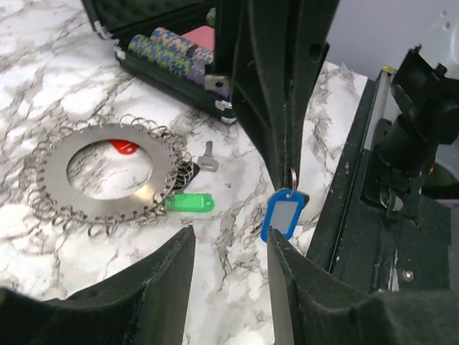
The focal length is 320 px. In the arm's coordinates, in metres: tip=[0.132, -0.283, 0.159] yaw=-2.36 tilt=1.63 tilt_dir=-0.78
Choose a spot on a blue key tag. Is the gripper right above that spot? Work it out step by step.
Blue key tag: pixel (286, 205)
Spot straight below the gripper: (206, 342)
Error right in the image ≈ 0.035 m
Error up in the image ≈ 0.040 m
Image right, in the arm's axes = (cos(yaw), sin(yaw)) = (cos(-2.36), sin(-2.36)) = (-0.710, -0.704)
Image up, in the arm's axes = (-sin(yaw), cos(yaw)) = (0.704, -0.710)
Move = error right · image right + error up · image up = 0.035 · (-0.710, -0.704) + 0.040 · (0.704, -0.710) = (0.003, -0.053) m
Goal = tip + move = (0.132, -0.283) + (0.003, -0.053) = (0.135, -0.336) m
Length of the move = √(0.003² + (-0.053)²) = 0.053 m
Lined up (within 0.02 m)? 0.053 ≥ 0.02, so no
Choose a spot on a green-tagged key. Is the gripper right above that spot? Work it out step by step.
Green-tagged key: pixel (186, 201)
Spot straight below the gripper: (206, 342)
Error right in the image ≈ -0.032 m
Error up in the image ≈ 0.136 m
Image right, in the arm's axes = (cos(yaw), sin(yaw)) = (cos(-2.36), sin(-2.36)) = (-0.710, -0.704)
Image up, in the arm's axes = (-sin(yaw), cos(yaw)) = (0.704, -0.710)
Move = error right · image right + error up · image up = -0.032 · (-0.710, -0.704) + 0.136 · (0.704, -0.710) = (0.118, -0.074) m
Goal = tip + move = (0.132, -0.283) + (0.118, -0.074) = (0.250, -0.357) m
Length of the move = √(0.118² + (-0.074)²) = 0.139 m
Lined up (within 0.02 m)? 0.139 ≥ 0.02, so no
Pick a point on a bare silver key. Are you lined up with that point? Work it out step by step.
Bare silver key: pixel (206, 162)
Spot straight below the gripper: (206, 342)
Error right in the image ≈ -0.017 m
Error up in the image ≈ 0.201 m
Image right, in the arm's axes = (cos(yaw), sin(yaw)) = (cos(-2.36), sin(-2.36)) = (-0.710, -0.704)
Image up, in the arm's axes = (-sin(yaw), cos(yaw)) = (0.704, -0.710)
Move = error right · image right + error up · image up = -0.017 · (-0.710, -0.704) + 0.201 · (0.704, -0.710) = (0.154, -0.131) m
Goal = tip + move = (0.132, -0.283) + (0.154, -0.131) = (0.286, -0.414) m
Length of the move = √(0.154² + (-0.131)²) = 0.202 m
Lined up (within 0.02 m)? 0.202 ≥ 0.02, so no
